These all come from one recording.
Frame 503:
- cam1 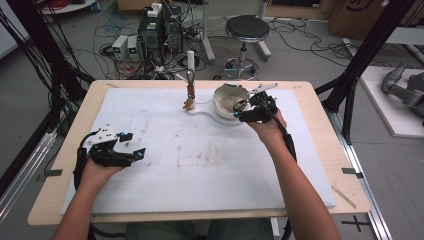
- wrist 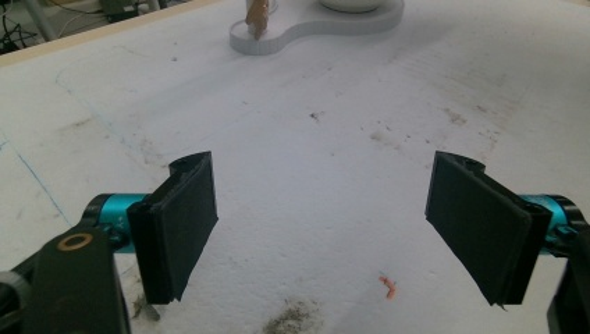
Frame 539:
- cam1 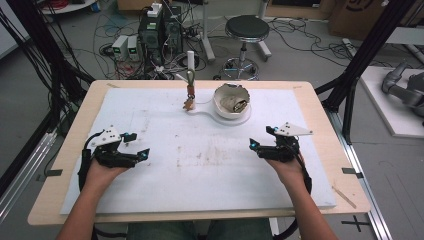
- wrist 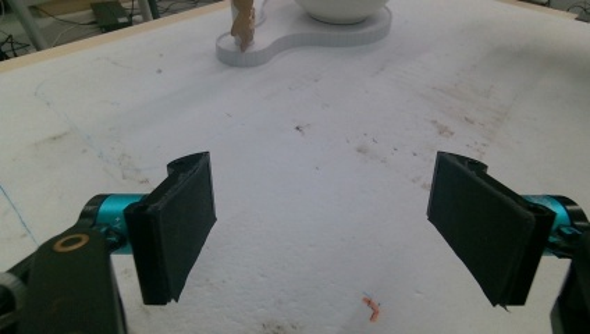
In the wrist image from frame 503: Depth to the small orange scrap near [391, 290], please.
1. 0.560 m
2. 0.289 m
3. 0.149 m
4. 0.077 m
3. 0.149 m
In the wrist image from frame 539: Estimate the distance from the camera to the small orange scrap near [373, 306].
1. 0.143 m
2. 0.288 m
1. 0.143 m
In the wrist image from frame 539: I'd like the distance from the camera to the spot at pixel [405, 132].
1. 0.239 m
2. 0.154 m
1. 0.239 m
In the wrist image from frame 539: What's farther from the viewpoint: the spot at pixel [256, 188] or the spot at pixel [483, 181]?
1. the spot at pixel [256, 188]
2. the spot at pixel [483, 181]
1. the spot at pixel [256, 188]
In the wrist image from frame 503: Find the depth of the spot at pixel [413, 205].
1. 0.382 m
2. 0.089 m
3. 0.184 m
3. 0.184 m
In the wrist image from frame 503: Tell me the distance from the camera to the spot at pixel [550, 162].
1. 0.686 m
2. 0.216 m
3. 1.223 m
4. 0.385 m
2. 0.216 m
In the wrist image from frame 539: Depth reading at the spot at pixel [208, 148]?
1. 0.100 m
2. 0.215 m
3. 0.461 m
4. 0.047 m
2. 0.215 m
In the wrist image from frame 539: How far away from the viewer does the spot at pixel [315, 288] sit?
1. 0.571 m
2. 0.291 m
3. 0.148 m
3. 0.148 m
